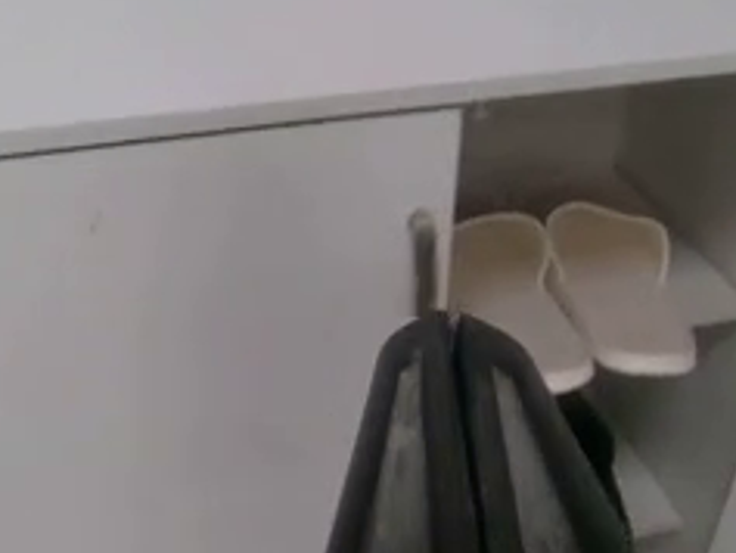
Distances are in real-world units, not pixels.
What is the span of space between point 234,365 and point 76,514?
115mm

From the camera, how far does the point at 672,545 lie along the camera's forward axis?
811mm

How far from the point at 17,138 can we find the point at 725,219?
1.587 ft

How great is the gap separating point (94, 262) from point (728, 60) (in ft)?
0.970

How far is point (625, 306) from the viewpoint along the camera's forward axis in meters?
0.645

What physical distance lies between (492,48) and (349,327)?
14.5cm

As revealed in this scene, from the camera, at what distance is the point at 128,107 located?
1.354 feet

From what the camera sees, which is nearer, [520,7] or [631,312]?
[520,7]

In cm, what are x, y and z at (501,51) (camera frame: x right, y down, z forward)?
(5.9, -9.9, 46.7)

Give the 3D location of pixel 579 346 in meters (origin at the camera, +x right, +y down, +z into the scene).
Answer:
(0.125, 0.042, 0.612)

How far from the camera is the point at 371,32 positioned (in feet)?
1.584

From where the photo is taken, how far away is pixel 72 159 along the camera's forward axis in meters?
0.410

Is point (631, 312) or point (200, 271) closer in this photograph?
point (200, 271)

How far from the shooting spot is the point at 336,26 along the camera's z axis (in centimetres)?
48.9

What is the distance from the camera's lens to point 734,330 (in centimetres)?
70.0

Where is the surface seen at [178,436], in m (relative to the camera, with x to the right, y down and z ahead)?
(-0.095, 0.080, 0.502)

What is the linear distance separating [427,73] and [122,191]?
0.137 metres

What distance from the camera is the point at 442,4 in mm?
515

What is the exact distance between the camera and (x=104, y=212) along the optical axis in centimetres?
42.6

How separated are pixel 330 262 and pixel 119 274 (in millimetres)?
95
